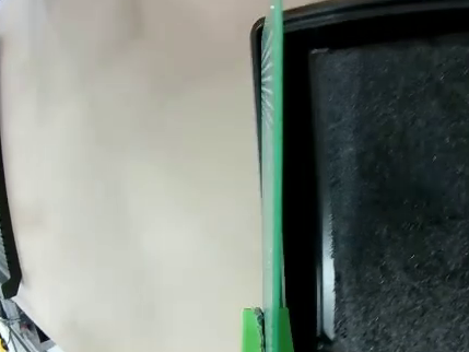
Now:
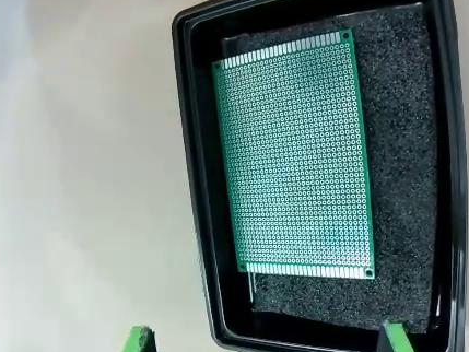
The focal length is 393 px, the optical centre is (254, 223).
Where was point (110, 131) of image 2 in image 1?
[183, 130]
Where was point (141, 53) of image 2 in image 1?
[219, 50]
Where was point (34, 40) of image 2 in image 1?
[106, 19]
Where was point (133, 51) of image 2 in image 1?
[211, 47]
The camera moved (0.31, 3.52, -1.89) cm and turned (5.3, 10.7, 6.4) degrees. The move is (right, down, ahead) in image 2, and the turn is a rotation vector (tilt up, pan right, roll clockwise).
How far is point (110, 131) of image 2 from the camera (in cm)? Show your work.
Same point in image 1: (183, 130)
Lens distortion: too large to triangulate
Estimated depth ≈ 26.6 cm
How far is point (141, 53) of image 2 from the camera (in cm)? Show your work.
Same point in image 1: (219, 50)
Lens distortion: too large to triangulate
Estimated depth ≈ 23.9 cm
